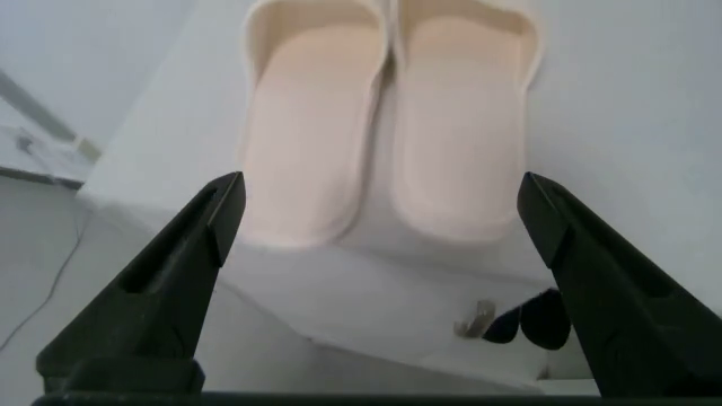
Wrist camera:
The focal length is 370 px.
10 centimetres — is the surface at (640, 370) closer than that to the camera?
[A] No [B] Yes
B
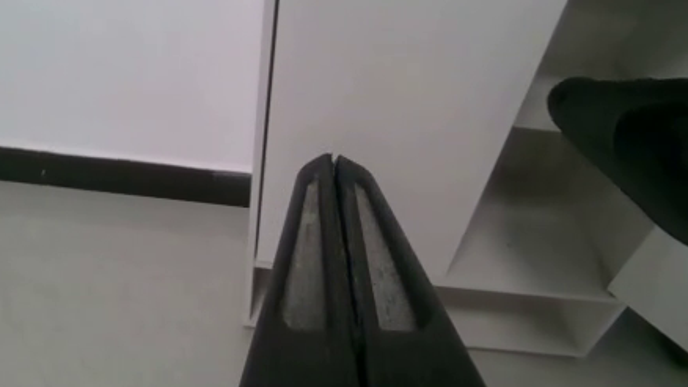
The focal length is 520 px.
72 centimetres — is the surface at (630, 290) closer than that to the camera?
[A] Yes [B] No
A
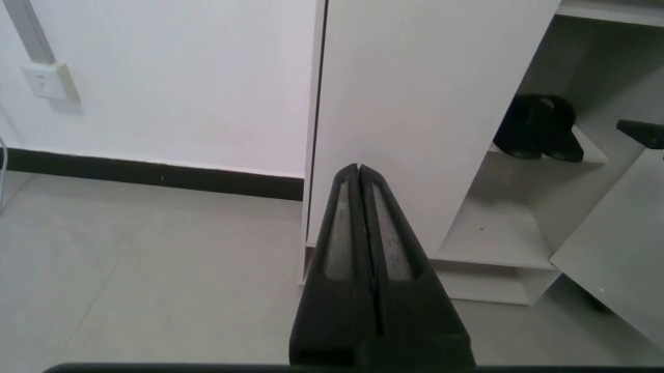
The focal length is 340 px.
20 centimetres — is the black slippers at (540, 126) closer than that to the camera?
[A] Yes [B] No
B
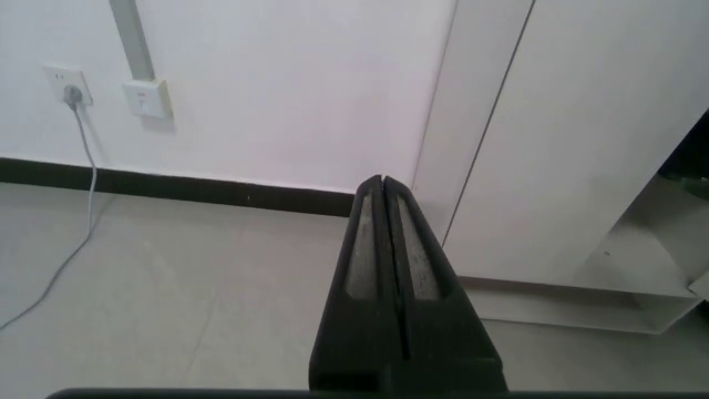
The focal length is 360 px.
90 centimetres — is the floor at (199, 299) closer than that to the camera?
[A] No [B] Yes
B
